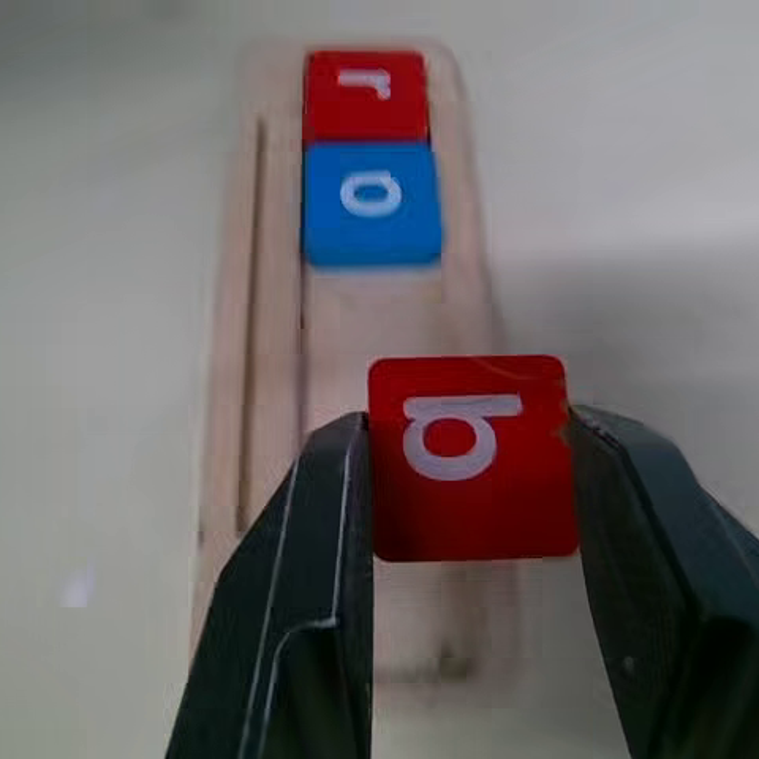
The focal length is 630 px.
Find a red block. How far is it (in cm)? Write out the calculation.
Pixel: (470, 451)
Edge pixels: (468, 357), (476, 558)
Size in pixels = √((476 − 468)² + (558 − 357)²) = 201 px
Physical size ≈ 3.2 cm
Distance = focal length × physical size / size in pixels = 630 × 3.2 / 201 = 10.0 cm
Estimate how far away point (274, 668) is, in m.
0.055
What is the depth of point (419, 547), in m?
0.096
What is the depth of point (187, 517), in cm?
12.3
